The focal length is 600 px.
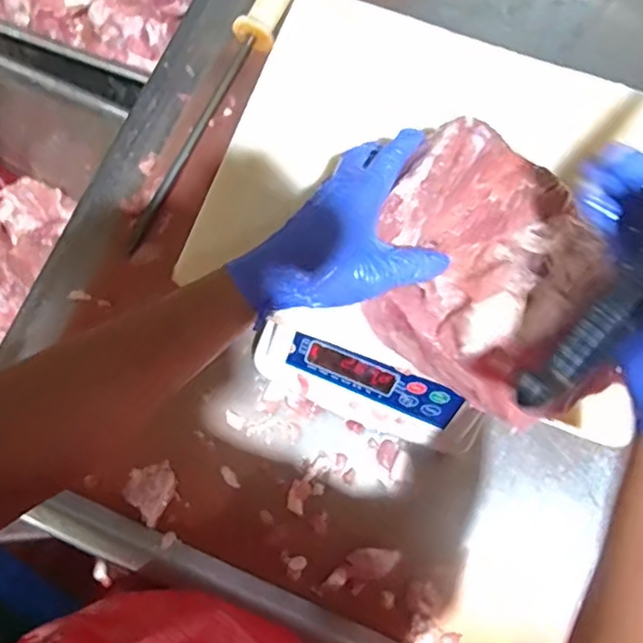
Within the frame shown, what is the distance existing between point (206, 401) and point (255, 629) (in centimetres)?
24.4

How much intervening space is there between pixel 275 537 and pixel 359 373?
0.188m

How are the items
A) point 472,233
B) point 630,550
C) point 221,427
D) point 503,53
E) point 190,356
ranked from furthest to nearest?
point 221,427 → point 503,53 → point 472,233 → point 190,356 → point 630,550

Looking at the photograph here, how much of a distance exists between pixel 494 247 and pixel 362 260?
0.349 feet

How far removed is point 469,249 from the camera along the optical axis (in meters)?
0.431

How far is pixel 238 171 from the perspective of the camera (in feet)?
1.621

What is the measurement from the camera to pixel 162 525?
58.6 cm

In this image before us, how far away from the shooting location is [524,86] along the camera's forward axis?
0.548 m

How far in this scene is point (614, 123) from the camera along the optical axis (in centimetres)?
53.9

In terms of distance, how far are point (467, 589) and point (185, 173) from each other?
54.0 cm

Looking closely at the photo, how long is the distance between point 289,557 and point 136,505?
0.530 ft

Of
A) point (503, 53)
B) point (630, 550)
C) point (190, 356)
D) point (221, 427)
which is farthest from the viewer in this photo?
point (221, 427)

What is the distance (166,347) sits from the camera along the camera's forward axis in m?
0.355

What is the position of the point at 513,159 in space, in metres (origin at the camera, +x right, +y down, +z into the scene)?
(0.141, -0.120, 0.468)

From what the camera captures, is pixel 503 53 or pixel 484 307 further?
pixel 503 53

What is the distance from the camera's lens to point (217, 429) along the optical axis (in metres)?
0.616

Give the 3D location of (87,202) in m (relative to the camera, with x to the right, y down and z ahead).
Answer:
(-0.263, -0.133, 0.655)

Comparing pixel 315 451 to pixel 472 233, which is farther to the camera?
pixel 315 451

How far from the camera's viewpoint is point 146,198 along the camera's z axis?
2.206 ft

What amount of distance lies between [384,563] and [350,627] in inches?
4.58

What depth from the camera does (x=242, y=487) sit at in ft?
1.981

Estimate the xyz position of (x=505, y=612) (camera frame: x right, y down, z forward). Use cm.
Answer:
(17.9, 28.5, 59.8)

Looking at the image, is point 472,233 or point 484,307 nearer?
point 484,307
